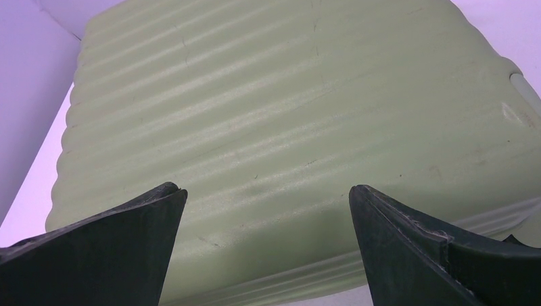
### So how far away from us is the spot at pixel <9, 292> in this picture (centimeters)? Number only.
5.4

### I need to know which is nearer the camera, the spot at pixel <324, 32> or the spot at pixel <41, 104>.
spot at pixel <324, 32>

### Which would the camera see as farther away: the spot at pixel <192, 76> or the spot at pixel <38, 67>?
spot at pixel <38, 67>

